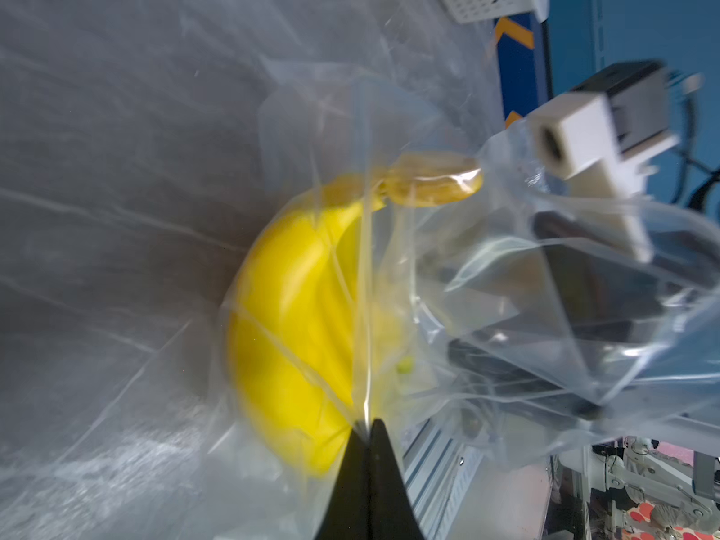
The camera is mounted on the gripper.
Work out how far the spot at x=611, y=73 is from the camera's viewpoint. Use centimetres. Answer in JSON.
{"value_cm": 14.7}
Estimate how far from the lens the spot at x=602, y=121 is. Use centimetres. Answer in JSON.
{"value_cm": 13.6}
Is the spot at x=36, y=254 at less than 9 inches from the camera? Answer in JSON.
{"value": true}
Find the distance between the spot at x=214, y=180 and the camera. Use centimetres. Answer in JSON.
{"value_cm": 17.3}
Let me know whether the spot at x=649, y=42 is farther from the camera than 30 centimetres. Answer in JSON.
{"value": true}
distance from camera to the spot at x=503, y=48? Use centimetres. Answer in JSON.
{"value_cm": 59.0}
